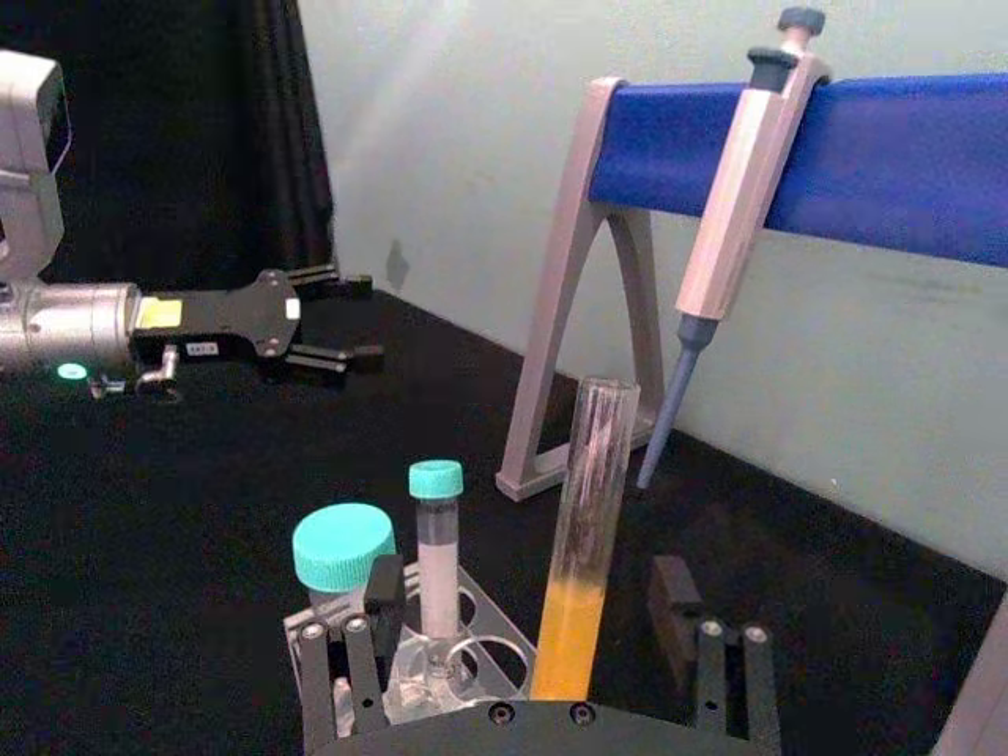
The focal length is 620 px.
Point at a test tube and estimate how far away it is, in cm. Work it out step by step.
Position in the image: (607, 402)
Endpoints: (555, 536), (611, 545)
Span in pixels = √((611 − 555)² + (545 − 536)²) = 57 px
Real span ≈ 1.7 cm
Depth = focal length × real span / span in pixels = 620 × 1.7 / 57 = 18.5 cm
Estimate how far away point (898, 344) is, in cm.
38.2
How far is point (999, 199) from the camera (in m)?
0.225
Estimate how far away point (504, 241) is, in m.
0.673
